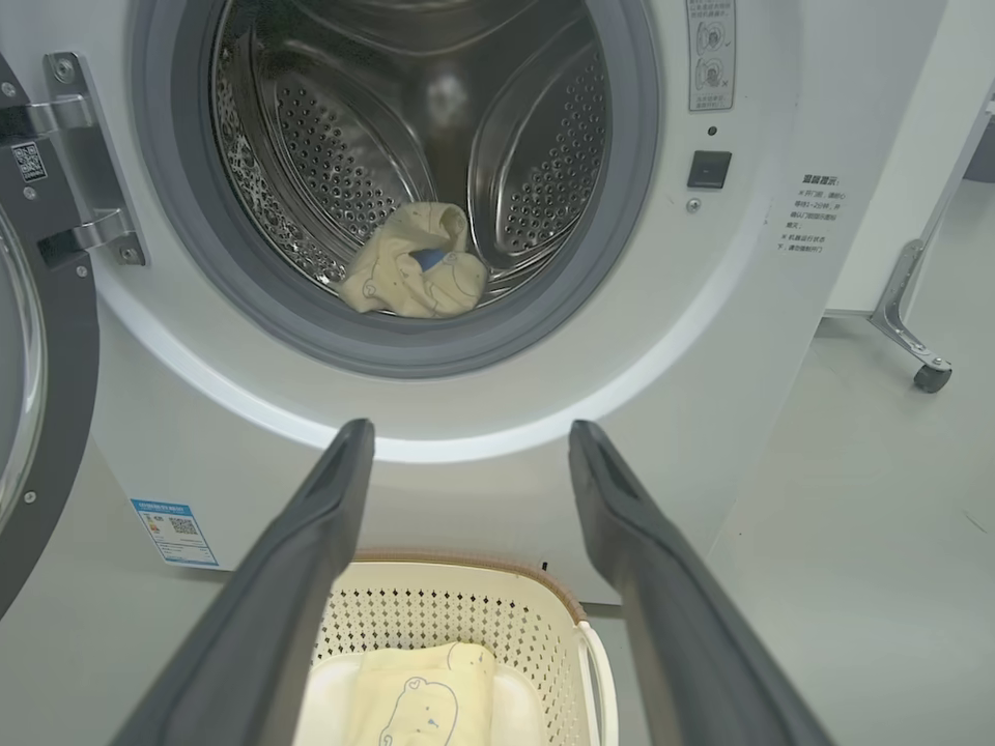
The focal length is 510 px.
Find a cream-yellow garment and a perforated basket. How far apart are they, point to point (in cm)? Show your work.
Cream-yellow garment: pixel (423, 697), depth ≈ 47.5 cm
Perforated basket: pixel (414, 602), depth ≈ 47.7 cm
Gap in the image plane ≈ 9.1 cm
Depth gap = 47.7 - 47.5 = 0.2 cm
Straight-line distance = √(gap in the image plane² + depth gap²) = √(9.1² + 0.2²) = 9.1 cm
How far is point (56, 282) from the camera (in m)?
0.305
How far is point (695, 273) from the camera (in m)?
0.335
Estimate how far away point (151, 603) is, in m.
0.564
